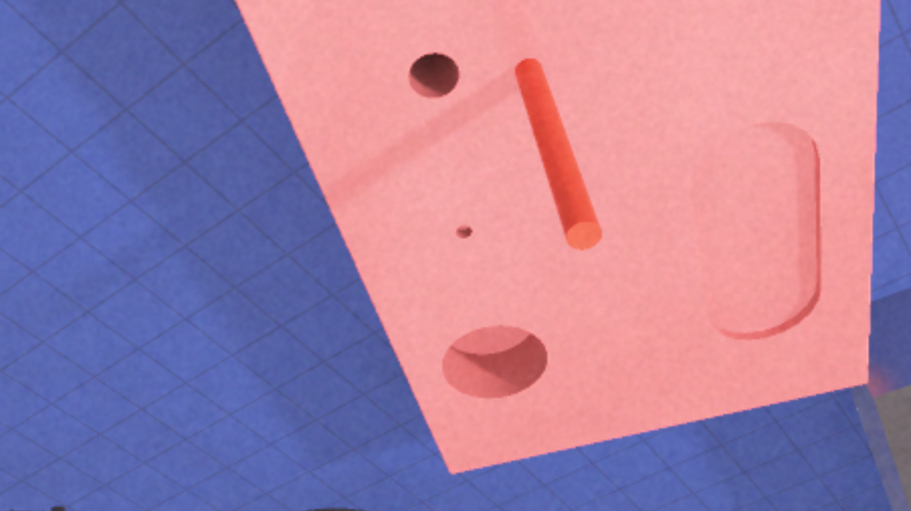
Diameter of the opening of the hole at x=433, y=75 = 1.2 centimeters
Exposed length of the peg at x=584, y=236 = 6.1 centimeters
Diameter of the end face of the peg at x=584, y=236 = 0.6 centimeters
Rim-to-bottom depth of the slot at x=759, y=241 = 0.3 centimeters
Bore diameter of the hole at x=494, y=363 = 3.2 centimeters
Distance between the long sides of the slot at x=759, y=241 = 3.2 centimeters
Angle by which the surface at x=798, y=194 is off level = 0 deg
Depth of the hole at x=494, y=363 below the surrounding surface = 1.9 centimeters
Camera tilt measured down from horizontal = 49 deg
